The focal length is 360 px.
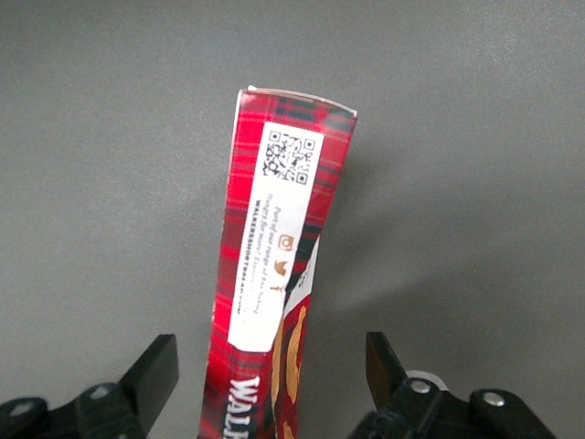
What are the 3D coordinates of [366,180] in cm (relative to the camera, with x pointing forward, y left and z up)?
(21.7, -4.3, 2.7)

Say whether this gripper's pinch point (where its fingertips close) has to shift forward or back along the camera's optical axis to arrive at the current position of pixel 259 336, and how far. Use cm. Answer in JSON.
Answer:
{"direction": "back", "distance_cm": 5.1}

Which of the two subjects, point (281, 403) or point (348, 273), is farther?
point (348, 273)

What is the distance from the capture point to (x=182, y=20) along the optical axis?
0.697ft

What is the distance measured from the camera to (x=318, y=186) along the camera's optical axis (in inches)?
4.50

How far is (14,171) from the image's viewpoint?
22.0 cm

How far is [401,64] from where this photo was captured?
21.2 cm

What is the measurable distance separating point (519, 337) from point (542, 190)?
3.65 inches

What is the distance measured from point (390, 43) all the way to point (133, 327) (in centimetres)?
23.8

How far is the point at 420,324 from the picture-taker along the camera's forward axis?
223 mm

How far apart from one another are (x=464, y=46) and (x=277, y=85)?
11.5 centimetres

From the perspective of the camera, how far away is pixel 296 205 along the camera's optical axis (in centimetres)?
11.3

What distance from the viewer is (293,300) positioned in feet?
0.435

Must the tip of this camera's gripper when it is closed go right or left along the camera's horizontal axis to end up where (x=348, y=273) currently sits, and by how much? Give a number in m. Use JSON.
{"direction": "right", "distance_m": 0.046}

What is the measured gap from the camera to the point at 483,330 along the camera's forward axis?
22.3 cm

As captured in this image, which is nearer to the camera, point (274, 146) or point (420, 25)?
point (274, 146)

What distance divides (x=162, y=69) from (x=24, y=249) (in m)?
0.143

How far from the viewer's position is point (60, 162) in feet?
0.720

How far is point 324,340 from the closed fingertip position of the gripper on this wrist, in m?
0.072

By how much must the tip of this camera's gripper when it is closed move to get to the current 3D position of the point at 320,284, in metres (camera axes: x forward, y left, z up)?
(0.059, -0.028, 0.014)

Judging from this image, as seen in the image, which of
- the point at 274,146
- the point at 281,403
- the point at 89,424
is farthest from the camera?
the point at 281,403

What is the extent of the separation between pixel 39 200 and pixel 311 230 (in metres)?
0.197

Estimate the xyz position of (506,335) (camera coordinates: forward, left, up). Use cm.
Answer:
(22.3, -13.4, -7.0)

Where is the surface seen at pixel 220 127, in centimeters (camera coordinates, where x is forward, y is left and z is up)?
(21.6, 4.5, 5.9)

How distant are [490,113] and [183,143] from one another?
188 mm

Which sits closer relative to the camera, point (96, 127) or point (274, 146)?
point (274, 146)

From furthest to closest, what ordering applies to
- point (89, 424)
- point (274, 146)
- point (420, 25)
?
1. point (420, 25)
2. point (274, 146)
3. point (89, 424)
